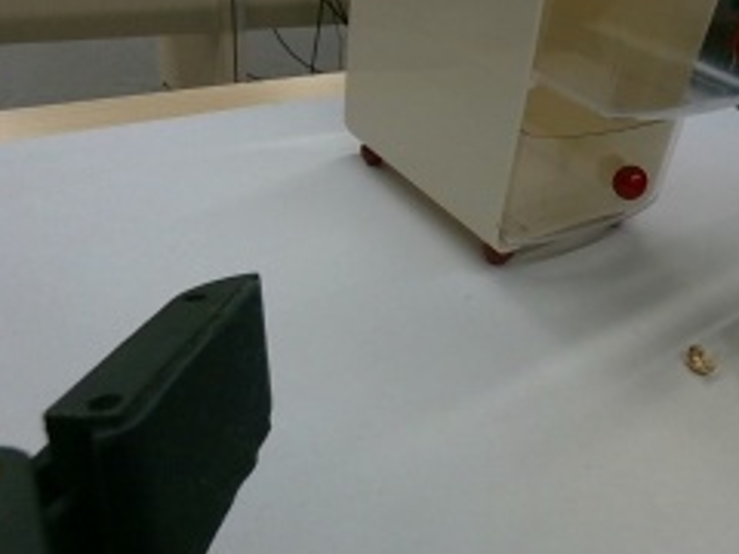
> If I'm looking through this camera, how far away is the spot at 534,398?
27.4 cm
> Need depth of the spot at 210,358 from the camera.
8.0 cm
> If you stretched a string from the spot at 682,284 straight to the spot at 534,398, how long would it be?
13.4 cm
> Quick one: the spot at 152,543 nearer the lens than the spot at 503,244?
yep
